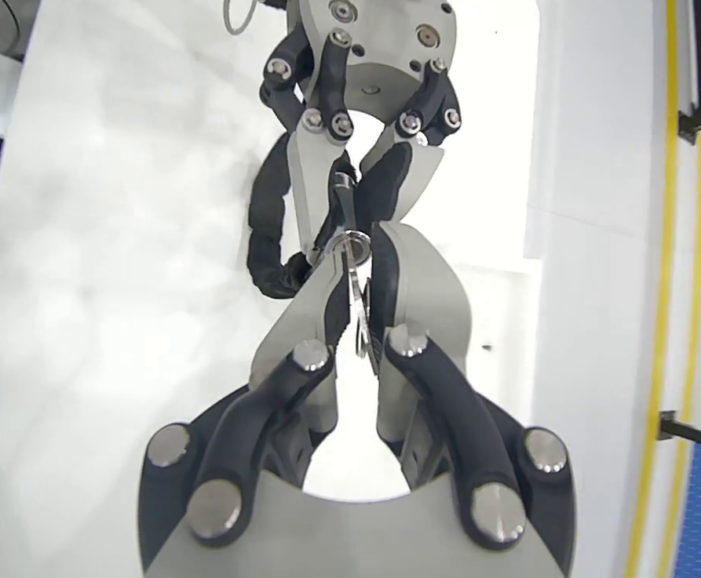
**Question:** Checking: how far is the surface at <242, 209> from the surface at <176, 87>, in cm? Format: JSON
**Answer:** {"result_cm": 13.3}

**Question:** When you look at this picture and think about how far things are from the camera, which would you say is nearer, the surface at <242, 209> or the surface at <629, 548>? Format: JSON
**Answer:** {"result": "surface at <242, 209>"}

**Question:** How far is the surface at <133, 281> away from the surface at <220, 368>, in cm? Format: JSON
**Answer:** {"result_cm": 11.8}

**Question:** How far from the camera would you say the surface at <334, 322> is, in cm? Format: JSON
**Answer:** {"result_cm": 11.0}

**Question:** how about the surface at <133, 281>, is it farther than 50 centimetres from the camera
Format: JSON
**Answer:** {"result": false}

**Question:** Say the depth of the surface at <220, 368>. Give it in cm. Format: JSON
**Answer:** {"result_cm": 39.0}

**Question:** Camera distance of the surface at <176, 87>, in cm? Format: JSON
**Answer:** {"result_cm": 35.1}

